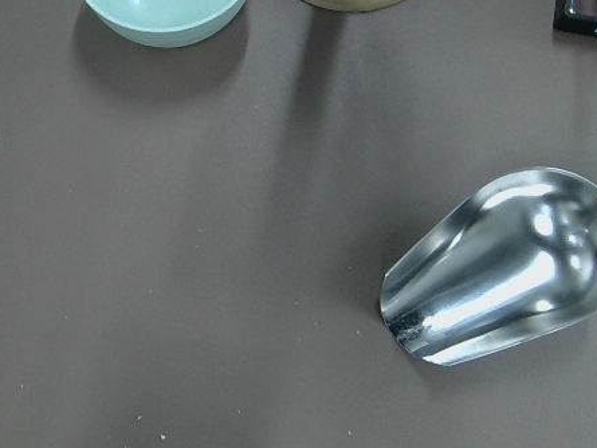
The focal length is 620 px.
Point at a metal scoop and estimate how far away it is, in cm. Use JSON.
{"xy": [526, 258], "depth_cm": 38.5}
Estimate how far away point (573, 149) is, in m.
0.43
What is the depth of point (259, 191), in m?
0.44
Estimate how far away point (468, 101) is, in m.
0.45
